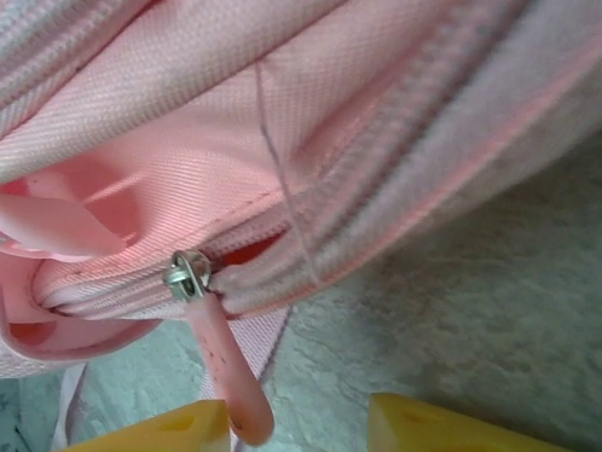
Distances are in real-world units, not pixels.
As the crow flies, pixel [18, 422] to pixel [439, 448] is 67.8 cm.
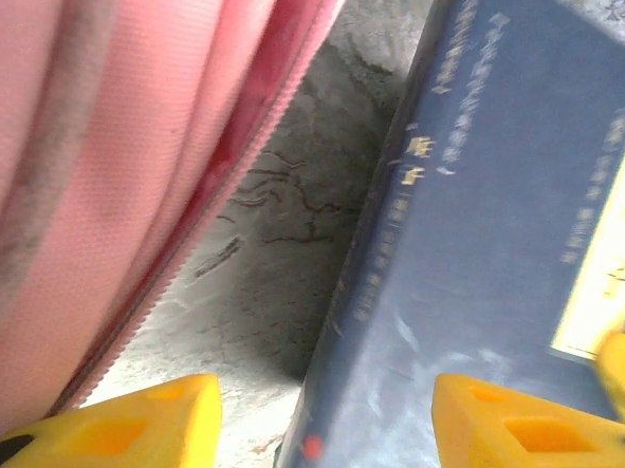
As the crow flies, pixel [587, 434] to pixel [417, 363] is 6.6 cm.
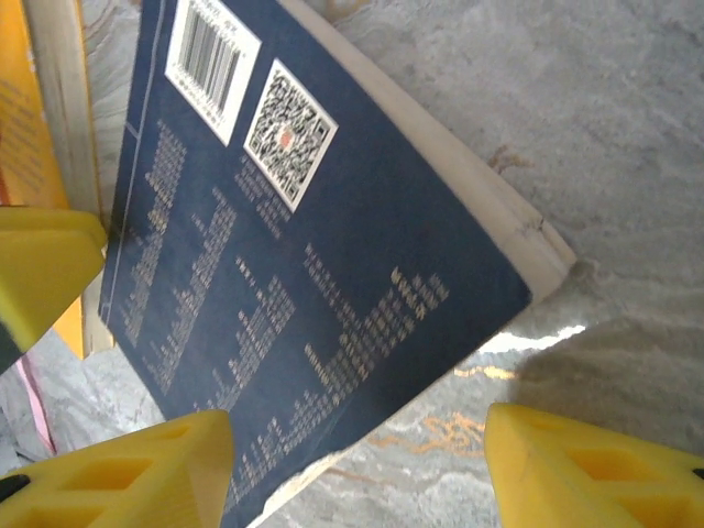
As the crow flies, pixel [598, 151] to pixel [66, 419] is 44.4 cm.
